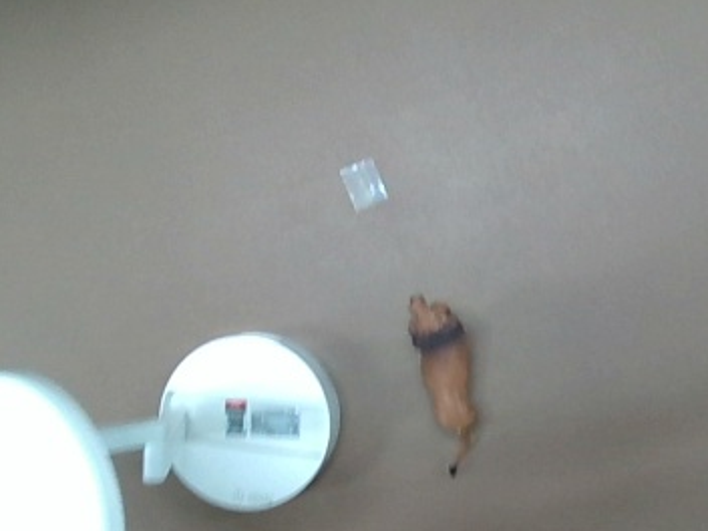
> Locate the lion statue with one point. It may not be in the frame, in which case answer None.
(447, 379)
